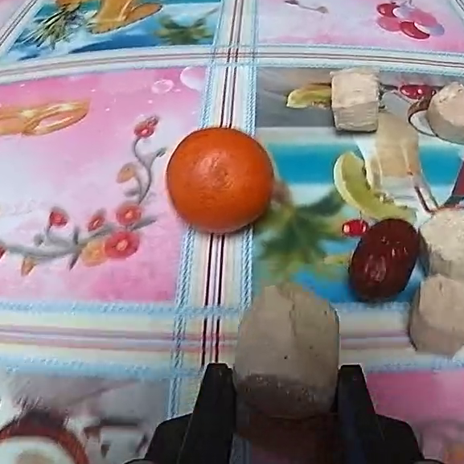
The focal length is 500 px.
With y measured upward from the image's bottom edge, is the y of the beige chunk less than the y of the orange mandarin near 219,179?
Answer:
yes
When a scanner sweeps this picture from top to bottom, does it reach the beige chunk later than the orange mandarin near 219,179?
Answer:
yes
